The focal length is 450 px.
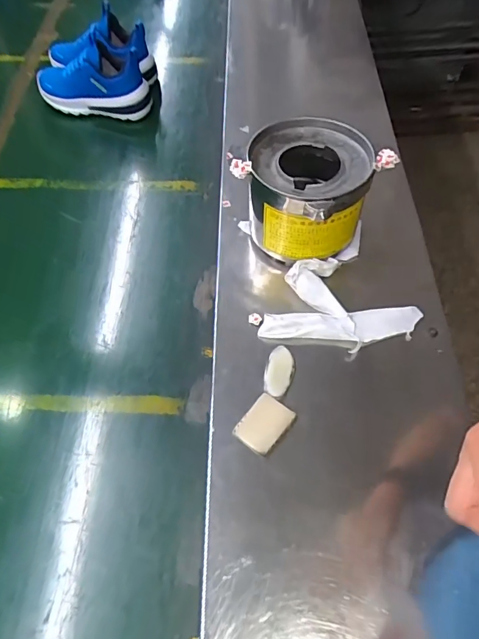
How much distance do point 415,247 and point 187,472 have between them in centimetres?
39.0

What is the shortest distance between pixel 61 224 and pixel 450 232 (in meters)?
1.273

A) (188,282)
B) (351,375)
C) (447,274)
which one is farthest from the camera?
(447,274)

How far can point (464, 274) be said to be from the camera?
1.393 m

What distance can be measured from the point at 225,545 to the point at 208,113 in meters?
0.624

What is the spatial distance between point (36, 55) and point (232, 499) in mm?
890

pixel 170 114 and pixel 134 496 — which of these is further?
pixel 170 114

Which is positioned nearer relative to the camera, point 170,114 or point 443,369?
point 443,369

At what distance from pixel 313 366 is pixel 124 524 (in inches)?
9.76

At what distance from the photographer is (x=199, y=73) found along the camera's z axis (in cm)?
80.1

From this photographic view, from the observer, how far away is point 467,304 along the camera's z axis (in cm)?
132.9

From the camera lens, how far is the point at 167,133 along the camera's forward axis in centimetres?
73.9

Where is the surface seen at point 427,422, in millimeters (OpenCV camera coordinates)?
(208, 114, 492)

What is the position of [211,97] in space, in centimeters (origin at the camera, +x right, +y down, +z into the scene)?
(-4.8, -37.2, 74.9)

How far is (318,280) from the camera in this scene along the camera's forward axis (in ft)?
1.679

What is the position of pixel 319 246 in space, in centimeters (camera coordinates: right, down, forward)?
(9.3, -8.4, 51.6)

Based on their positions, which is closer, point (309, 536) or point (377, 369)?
point (309, 536)

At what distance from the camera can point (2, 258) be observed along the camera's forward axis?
0.598 m

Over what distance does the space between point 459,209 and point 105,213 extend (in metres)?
1.304

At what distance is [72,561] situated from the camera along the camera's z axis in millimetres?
410

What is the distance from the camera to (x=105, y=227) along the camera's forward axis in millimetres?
622

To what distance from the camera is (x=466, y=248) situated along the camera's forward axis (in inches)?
56.52

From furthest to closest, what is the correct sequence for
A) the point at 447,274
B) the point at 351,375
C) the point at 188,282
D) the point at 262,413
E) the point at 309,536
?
the point at 447,274
the point at 188,282
the point at 351,375
the point at 262,413
the point at 309,536
